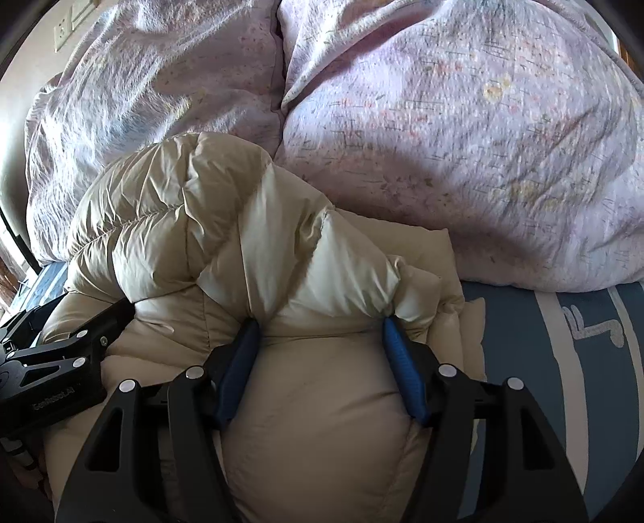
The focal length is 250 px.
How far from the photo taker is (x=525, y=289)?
148mm

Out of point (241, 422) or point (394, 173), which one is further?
point (394, 173)

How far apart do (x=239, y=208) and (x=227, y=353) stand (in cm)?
6.2

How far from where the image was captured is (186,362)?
3.73 inches

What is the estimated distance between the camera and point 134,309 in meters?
0.109

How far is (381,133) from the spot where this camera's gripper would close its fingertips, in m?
0.126

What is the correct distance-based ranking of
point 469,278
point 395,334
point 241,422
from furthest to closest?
point 469,278
point 395,334
point 241,422

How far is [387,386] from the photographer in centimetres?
8.7

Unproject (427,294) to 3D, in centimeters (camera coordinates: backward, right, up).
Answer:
(-9.7, 4.4, -1.3)

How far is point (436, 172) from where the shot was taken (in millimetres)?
138

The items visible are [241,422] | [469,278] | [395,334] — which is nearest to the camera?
[241,422]

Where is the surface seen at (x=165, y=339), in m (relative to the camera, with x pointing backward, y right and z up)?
(-0.098, -0.075, -0.037)

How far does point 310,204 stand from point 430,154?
0.287 feet

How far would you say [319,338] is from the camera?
0.109m

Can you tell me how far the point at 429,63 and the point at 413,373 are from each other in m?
0.163

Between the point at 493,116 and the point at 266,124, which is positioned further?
the point at 266,124

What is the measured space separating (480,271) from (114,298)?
9.52 inches

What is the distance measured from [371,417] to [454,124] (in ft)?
0.508

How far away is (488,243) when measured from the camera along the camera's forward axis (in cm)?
14.5

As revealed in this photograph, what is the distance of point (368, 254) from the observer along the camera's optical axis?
0.097 meters

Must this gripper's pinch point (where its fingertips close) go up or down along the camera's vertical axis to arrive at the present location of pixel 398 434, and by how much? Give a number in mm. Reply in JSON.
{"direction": "down", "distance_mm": 25}

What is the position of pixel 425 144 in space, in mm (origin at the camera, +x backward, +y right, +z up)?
(-131, 63, 73)

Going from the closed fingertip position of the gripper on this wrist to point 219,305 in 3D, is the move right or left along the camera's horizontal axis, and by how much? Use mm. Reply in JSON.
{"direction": "left", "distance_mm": 48}

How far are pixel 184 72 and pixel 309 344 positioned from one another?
222mm

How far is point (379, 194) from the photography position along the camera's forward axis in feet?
0.521

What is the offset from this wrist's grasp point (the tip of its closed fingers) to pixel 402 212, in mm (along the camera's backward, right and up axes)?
(-28, 53, 70)
